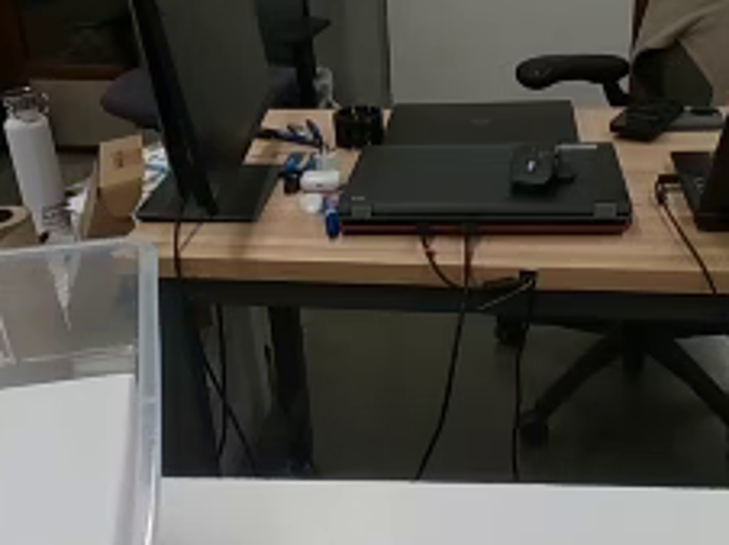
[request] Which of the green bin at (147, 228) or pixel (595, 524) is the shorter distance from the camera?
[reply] Can't see any green bin
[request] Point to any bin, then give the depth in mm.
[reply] (149, 395), 468 mm
